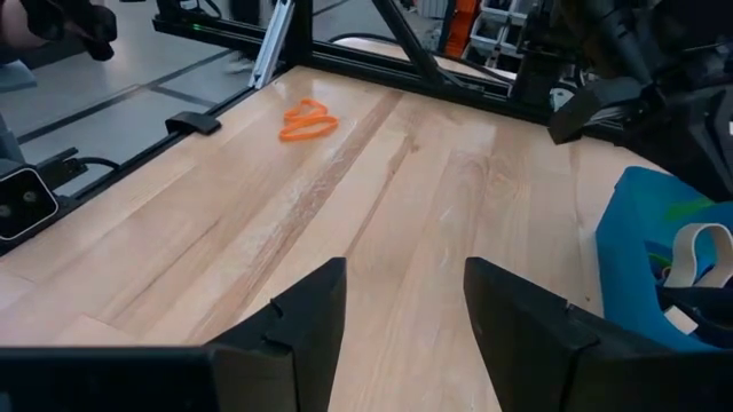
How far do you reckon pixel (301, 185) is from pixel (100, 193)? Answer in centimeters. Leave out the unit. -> 17.8
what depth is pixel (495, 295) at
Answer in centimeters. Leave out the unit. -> 8.5
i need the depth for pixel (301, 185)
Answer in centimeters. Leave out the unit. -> 36.6
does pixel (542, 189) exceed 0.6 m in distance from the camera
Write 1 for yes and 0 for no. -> 0
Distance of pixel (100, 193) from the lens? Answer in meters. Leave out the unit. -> 0.328
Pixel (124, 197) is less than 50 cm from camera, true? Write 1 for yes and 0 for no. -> 1
